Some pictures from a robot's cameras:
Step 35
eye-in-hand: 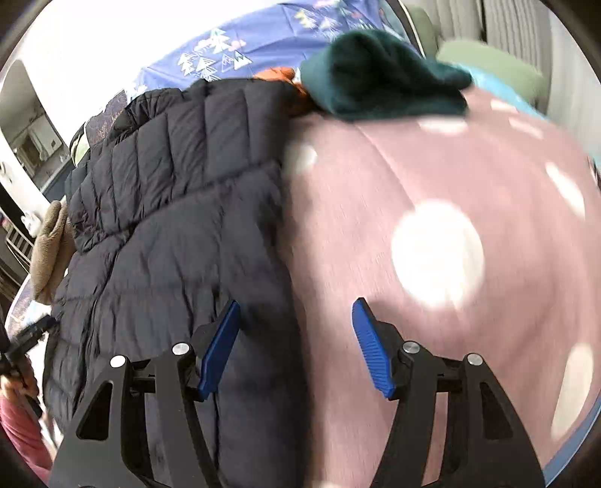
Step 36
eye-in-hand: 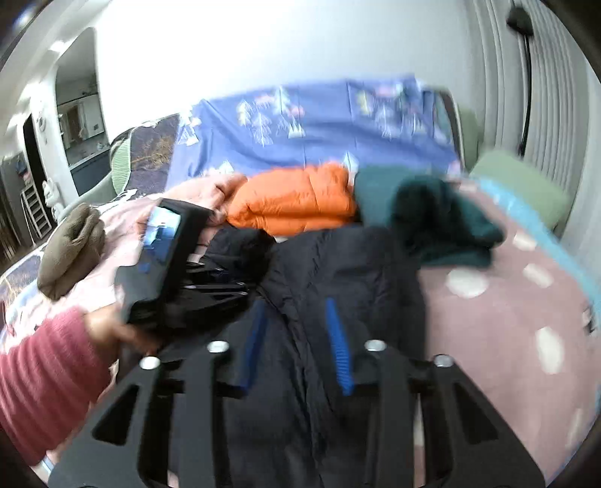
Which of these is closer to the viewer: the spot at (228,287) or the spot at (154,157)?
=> the spot at (228,287)
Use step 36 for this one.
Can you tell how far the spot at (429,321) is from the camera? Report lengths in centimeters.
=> 22.9 cm
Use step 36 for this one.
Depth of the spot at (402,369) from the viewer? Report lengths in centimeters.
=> 6.0 cm
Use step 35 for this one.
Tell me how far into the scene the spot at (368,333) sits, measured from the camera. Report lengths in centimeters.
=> 9.2 cm
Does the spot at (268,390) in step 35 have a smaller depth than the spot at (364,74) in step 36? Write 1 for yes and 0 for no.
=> 1
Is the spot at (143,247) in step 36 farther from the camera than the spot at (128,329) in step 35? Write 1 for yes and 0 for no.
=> 1
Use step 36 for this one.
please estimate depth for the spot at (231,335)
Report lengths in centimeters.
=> 8.3 cm
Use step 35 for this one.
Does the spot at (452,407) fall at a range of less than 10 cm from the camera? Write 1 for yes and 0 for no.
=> 1
